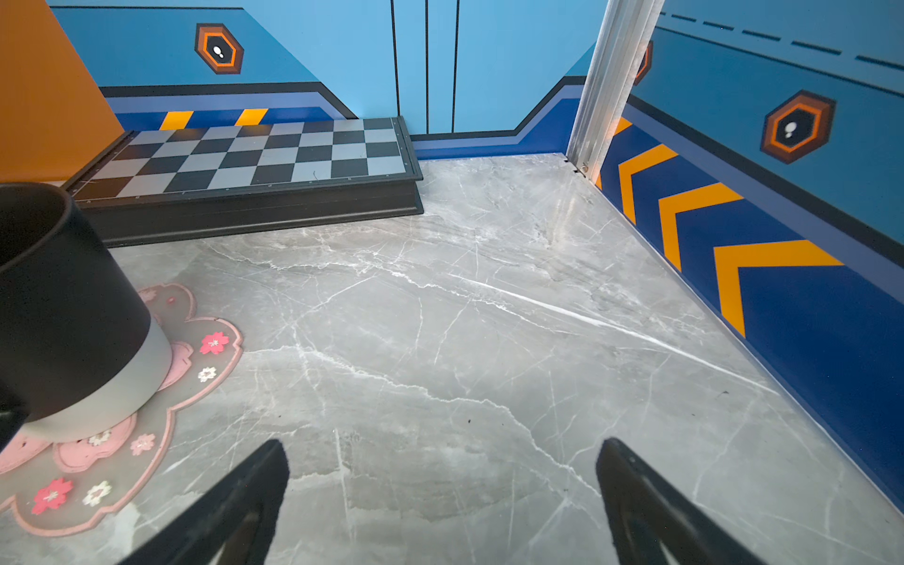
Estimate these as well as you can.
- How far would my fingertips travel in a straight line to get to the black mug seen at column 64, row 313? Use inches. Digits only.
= 6.7
